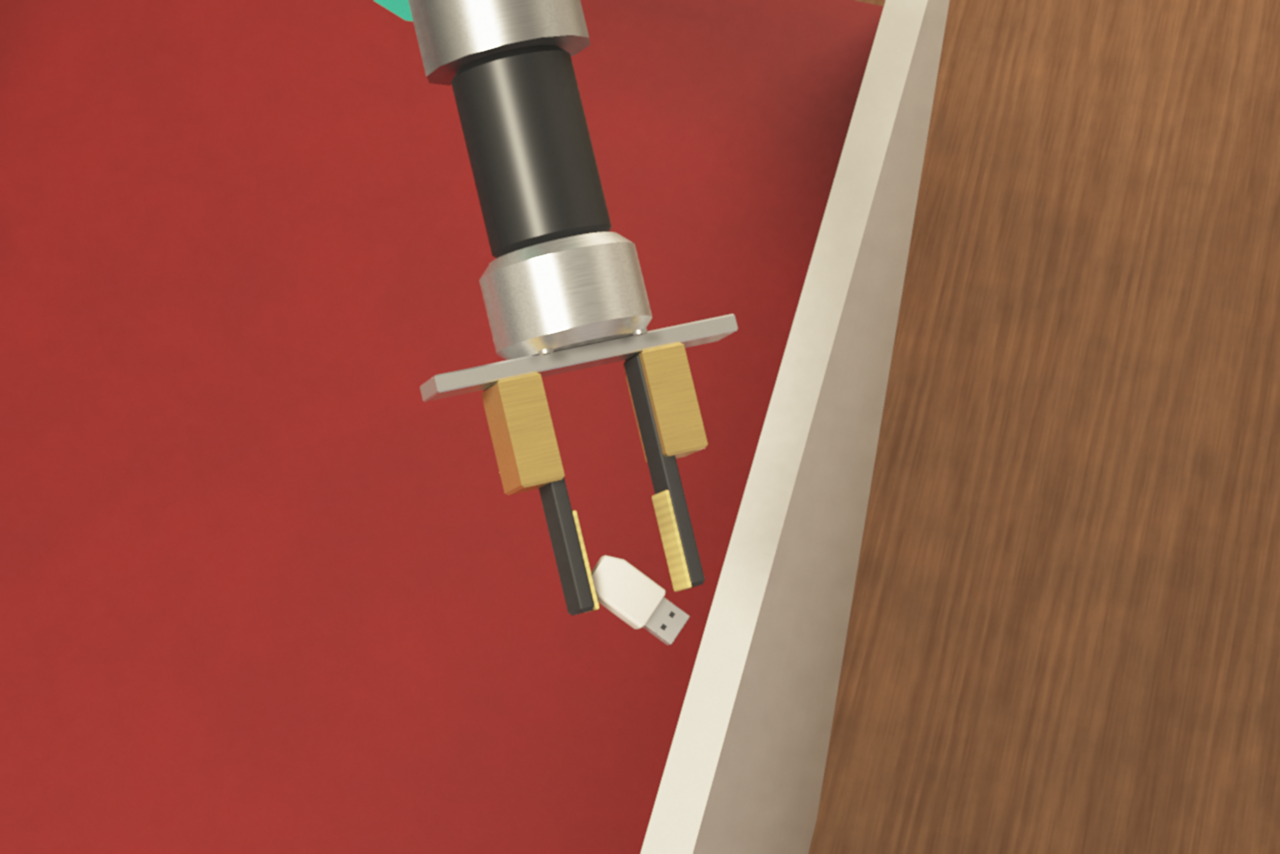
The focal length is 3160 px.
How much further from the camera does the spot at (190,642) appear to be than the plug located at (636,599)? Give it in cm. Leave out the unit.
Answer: 40
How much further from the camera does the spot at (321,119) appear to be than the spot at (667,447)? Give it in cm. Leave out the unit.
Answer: 61
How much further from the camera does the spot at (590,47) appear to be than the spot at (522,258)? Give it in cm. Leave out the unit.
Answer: 66
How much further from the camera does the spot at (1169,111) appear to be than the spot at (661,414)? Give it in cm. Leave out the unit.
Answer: 186
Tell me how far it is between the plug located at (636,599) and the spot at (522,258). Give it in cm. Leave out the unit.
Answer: 12
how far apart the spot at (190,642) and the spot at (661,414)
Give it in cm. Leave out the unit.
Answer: 47
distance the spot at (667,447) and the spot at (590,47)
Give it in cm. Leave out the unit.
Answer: 68
